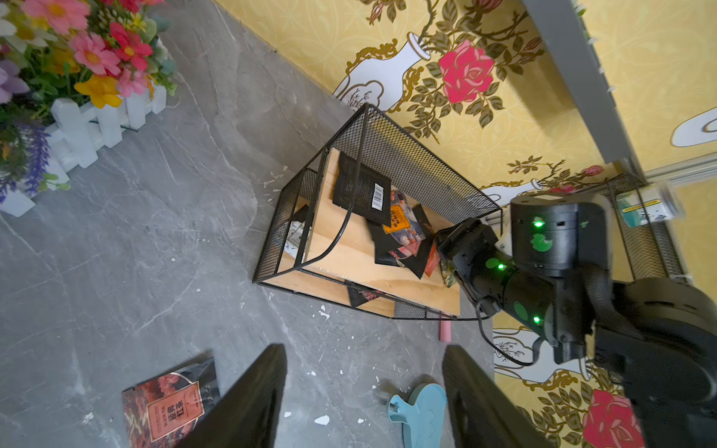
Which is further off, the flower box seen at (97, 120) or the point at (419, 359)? The point at (419, 359).
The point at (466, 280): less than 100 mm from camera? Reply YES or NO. NO.
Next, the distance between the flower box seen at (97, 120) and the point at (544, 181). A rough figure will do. Roughly 986 mm.
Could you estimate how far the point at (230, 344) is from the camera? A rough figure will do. Roughly 350 mm.
